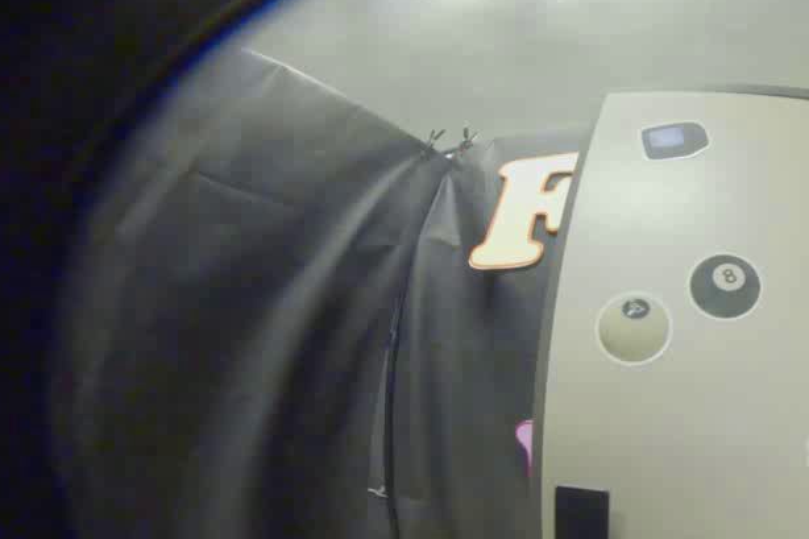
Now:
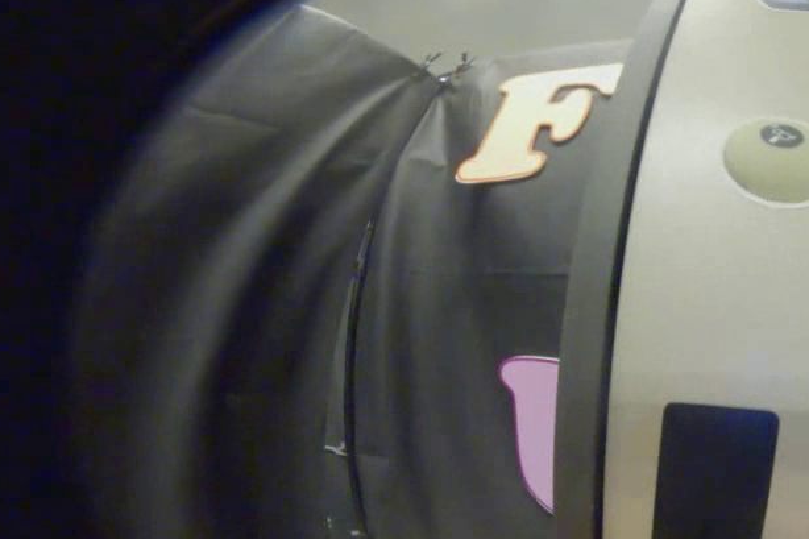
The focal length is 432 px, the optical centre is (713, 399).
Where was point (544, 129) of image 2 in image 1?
[540, 219]
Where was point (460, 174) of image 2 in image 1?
[472, 260]
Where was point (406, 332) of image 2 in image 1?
[436, 396]
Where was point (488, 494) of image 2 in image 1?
[506, 531]
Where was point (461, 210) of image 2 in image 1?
[476, 290]
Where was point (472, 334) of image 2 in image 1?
[490, 399]
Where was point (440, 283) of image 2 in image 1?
[463, 356]
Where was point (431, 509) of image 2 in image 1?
out of view
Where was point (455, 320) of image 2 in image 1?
[476, 388]
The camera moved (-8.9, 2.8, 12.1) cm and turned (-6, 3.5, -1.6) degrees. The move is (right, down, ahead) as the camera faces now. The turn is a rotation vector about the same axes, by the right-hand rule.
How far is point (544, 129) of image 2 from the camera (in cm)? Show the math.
Match in image 1: (540, 219)
Lens distortion: too large to triangulate
Depth ≈ 57.3 cm
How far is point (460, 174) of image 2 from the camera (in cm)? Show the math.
Match in image 1: (472, 260)
Lens distortion: too large to triangulate
Depth ≈ 56.9 cm
